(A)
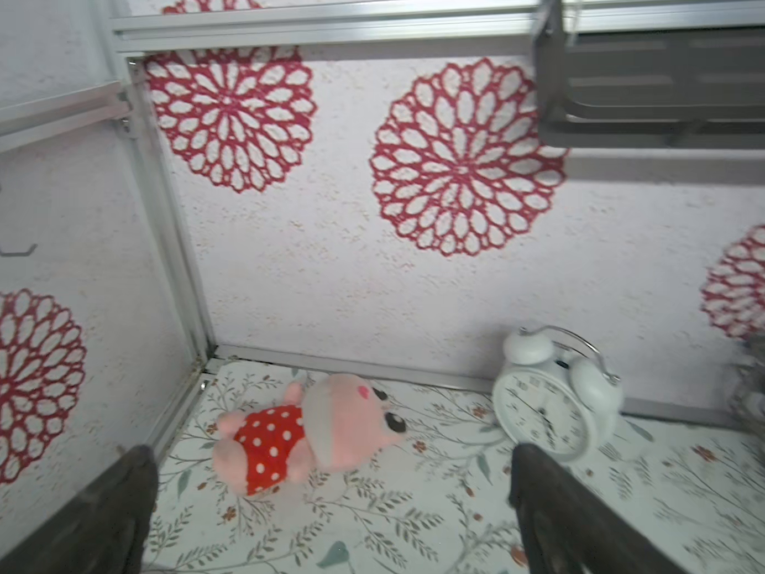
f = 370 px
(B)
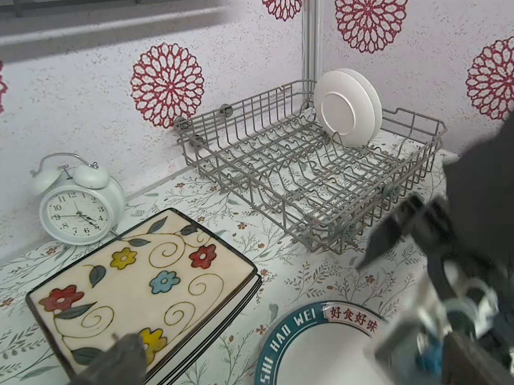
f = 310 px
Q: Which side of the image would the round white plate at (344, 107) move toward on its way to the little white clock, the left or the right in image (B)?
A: left
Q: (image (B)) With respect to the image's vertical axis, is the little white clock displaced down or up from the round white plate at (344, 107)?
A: down
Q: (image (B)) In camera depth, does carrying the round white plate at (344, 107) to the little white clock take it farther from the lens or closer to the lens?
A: closer
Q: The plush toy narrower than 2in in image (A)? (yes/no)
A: no
